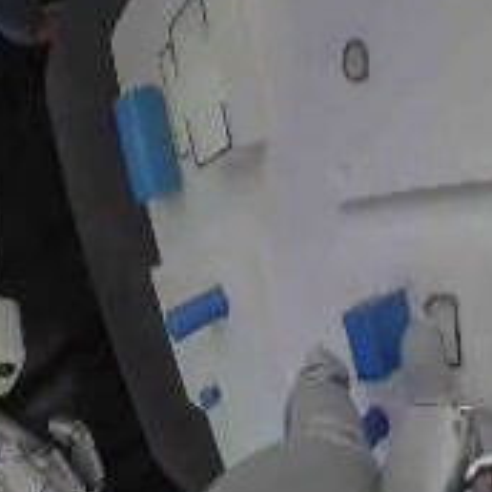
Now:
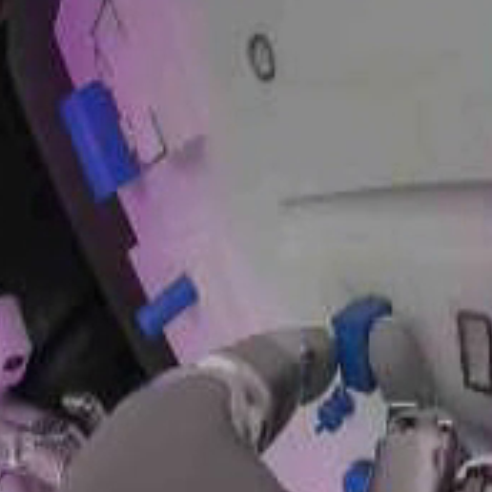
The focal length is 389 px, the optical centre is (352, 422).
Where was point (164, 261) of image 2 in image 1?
[197, 269]
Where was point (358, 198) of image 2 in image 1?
[434, 197]
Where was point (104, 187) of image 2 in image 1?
[144, 187]
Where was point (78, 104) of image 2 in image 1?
[131, 102]
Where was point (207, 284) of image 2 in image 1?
[241, 294]
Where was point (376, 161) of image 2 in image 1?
[460, 157]
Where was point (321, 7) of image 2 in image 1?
[423, 19]
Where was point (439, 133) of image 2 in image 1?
out of view
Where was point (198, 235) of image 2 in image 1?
[241, 244]
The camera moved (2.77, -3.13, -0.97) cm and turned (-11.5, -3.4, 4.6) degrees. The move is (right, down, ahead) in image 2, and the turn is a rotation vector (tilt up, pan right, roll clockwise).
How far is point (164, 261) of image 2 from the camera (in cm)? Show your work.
In image 1: (197, 269)
Lens distortion: too large to triangulate
Depth by eye ≈ 24.6 cm
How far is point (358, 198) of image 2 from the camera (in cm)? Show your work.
In image 1: (434, 197)
Lens distortion: too large to triangulate
Depth by eye ≈ 12.1 cm
